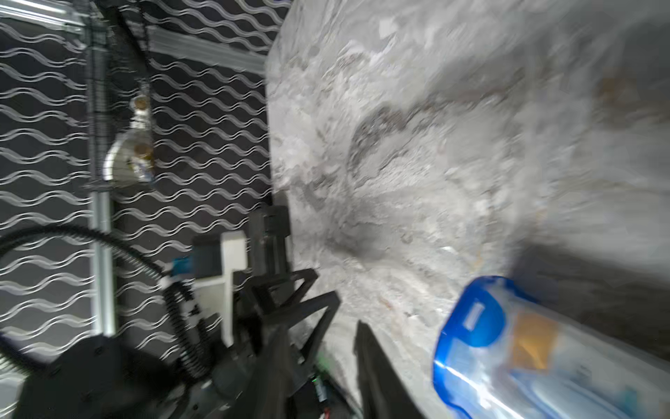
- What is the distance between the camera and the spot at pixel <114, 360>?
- 16.5 centimetres
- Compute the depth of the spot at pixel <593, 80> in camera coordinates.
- 14.0 centimetres
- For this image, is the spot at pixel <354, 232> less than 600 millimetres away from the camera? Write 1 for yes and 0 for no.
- 1
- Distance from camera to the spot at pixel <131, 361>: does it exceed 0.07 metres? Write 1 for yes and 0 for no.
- 1
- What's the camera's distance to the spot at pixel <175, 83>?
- 58.9 centimetres
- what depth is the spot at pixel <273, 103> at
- 64.5 centimetres
